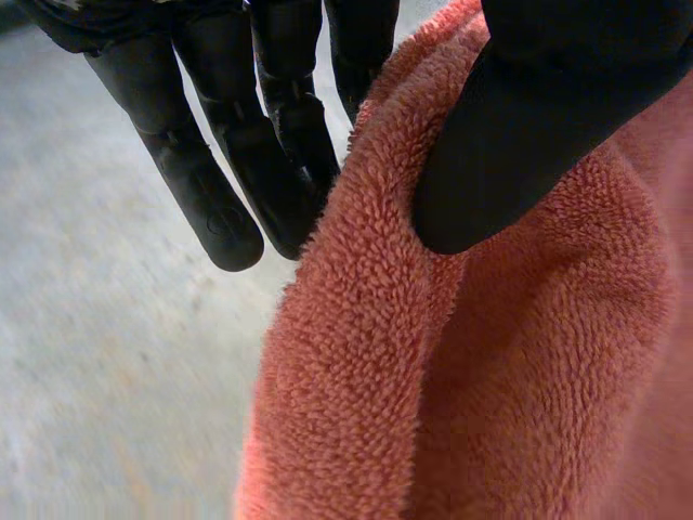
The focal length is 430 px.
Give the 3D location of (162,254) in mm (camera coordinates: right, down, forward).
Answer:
(-303, -16, 696)

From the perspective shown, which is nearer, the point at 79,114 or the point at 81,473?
the point at 81,473

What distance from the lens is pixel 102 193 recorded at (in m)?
0.766

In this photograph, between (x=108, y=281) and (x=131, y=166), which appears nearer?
(x=108, y=281)

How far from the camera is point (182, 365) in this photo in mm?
600

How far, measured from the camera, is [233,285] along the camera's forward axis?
2.177 ft

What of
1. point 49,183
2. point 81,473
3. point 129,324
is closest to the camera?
point 81,473

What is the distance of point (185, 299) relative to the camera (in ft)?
2.142

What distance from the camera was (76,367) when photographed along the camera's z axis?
0.601 metres

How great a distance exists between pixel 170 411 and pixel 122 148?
532mm

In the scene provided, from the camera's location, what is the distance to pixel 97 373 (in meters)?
0.597

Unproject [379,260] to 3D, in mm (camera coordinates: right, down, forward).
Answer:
(7, -1, 97)

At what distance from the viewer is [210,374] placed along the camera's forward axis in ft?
1.944

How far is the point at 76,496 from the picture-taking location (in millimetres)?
518

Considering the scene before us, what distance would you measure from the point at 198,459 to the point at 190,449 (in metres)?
0.019

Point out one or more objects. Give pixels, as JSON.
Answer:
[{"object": "towel", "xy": [456, 358]}]

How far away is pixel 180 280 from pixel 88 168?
1.088ft

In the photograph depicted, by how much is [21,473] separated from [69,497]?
0.076 meters
